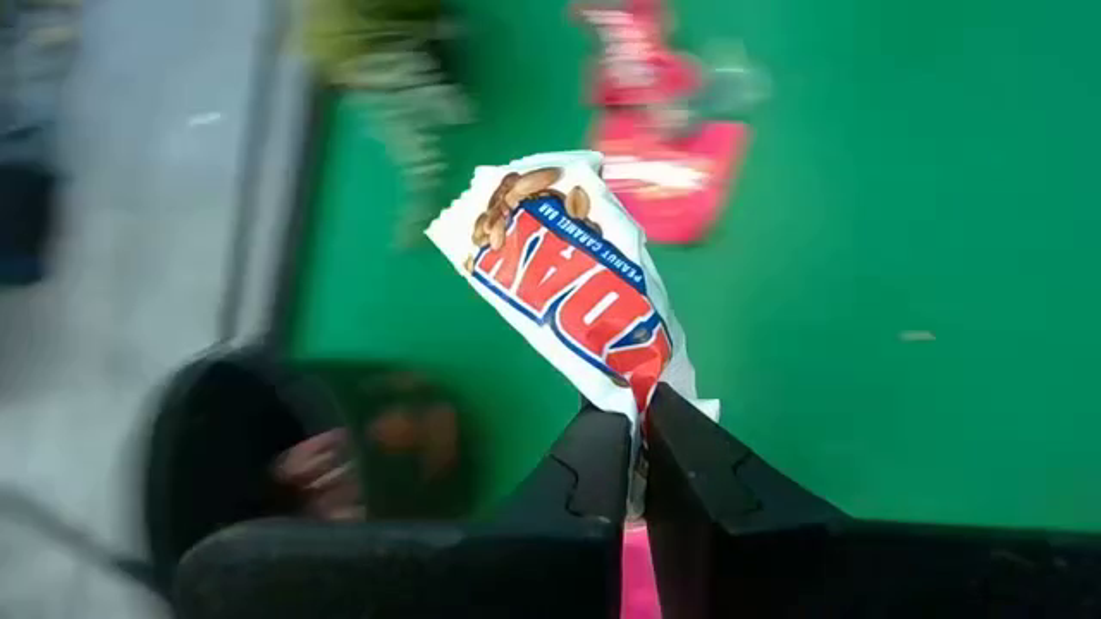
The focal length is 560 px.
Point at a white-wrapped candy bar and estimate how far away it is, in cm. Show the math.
Pixel: (537, 234)
Edges: (535, 348), (645, 249)
Apparent size = √((645 - 535)² + (348 - 249)²) = 148 px
Physical size ≈ 2.8 cm
Distance = focal length × physical size / apparent size = 560 × 2.8 / 148 = 10.6 cm
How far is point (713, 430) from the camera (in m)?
0.081
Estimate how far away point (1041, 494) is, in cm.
25.5
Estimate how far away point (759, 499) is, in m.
0.062
